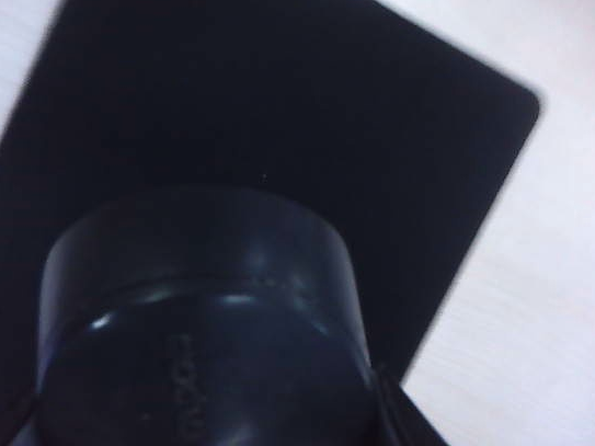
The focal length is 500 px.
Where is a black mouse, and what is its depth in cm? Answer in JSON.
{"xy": [198, 326], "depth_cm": 7.7}
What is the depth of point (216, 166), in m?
0.182
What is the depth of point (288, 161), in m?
0.187
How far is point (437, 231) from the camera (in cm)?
20.2
